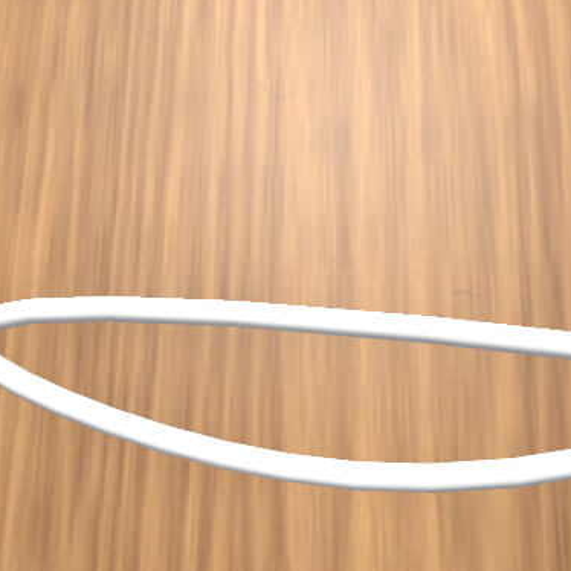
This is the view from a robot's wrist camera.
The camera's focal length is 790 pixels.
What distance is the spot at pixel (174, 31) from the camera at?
17 cm
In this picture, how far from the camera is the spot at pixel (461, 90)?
16 cm
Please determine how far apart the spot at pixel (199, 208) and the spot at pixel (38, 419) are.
5 cm
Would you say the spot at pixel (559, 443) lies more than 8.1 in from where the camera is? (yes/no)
no
